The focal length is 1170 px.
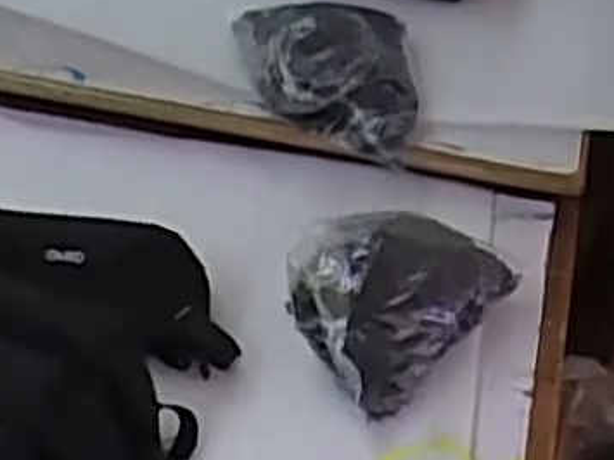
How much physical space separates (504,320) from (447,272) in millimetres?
69

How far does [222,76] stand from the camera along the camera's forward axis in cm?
92.8

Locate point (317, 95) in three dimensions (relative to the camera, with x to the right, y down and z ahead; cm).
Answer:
(0.8, -9.7, 84.9)

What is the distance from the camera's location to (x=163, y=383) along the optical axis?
0.74m

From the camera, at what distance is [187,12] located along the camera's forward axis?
103.7 centimetres

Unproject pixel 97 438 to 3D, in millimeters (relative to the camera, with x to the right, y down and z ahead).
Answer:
(-119, 119, 669)

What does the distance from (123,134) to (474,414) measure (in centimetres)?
37.1

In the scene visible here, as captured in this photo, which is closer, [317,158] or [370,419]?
[370,419]

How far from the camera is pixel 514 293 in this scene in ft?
2.66

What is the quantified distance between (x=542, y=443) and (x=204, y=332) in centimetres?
23.3

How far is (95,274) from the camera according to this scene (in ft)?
2.48

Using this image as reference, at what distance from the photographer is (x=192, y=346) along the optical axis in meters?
0.74

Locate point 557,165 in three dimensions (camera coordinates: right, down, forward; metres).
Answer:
(0.194, -0.050, 0.904)

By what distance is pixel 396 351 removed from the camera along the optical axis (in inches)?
28.99

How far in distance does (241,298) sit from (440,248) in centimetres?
13.9

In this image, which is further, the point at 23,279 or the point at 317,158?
the point at 317,158

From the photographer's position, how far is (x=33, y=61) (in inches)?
36.80

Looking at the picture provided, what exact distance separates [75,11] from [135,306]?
468 millimetres

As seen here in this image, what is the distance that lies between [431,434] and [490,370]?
2.60 inches

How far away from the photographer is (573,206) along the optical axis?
88.9cm

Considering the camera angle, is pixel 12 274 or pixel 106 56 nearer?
pixel 12 274
